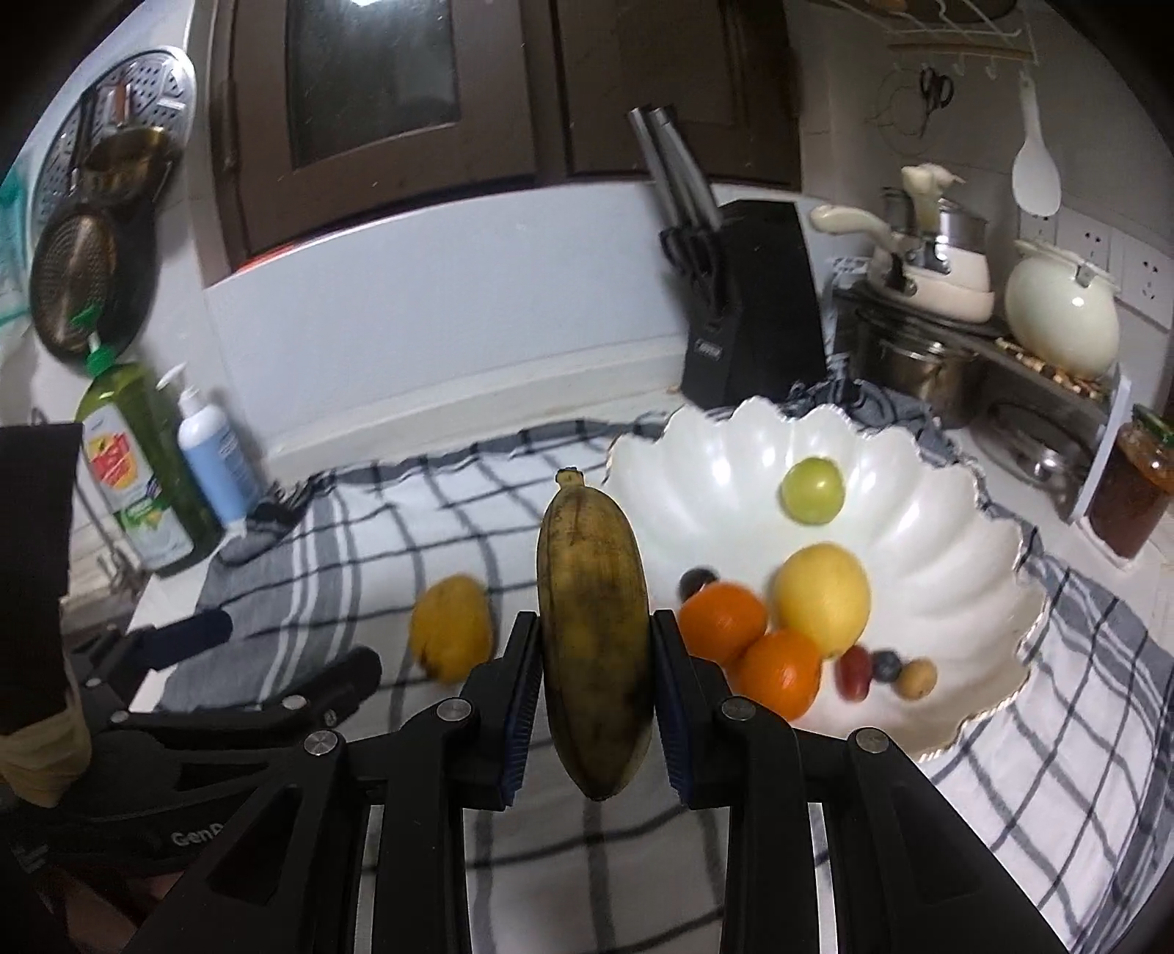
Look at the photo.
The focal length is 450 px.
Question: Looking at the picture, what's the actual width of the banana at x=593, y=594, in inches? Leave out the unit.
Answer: 1.0

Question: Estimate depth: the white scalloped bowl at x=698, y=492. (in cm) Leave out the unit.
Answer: 32.6

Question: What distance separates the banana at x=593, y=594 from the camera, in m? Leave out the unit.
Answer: 0.105

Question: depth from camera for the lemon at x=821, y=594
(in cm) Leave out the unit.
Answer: 20.0

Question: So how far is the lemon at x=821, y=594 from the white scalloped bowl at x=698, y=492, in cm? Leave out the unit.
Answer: 14.1

